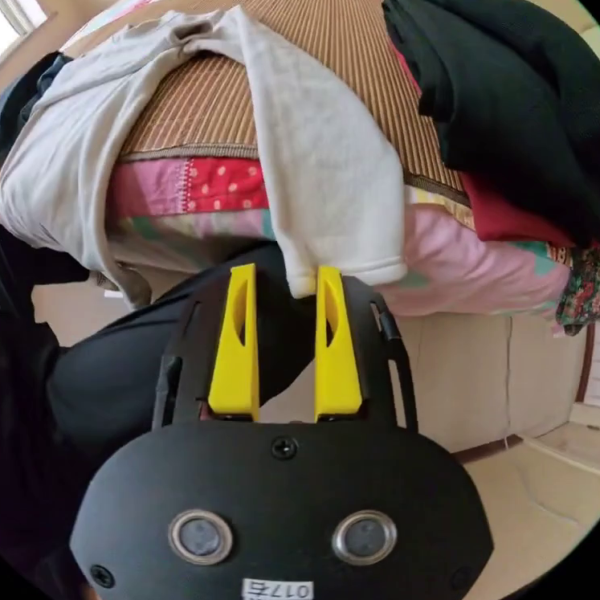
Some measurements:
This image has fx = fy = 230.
The distance from the camera to pixel (x=397, y=116) is 6.5 inches.
The camera is separated from pixel (x=415, y=176) by 6.3 inches.
Pixel (x=438, y=206) has a depth from the camera of 6.4 inches.
Depth-wise, of pixel (x=359, y=86) and pixel (x=220, y=465), the nearer is pixel (x=220, y=465).
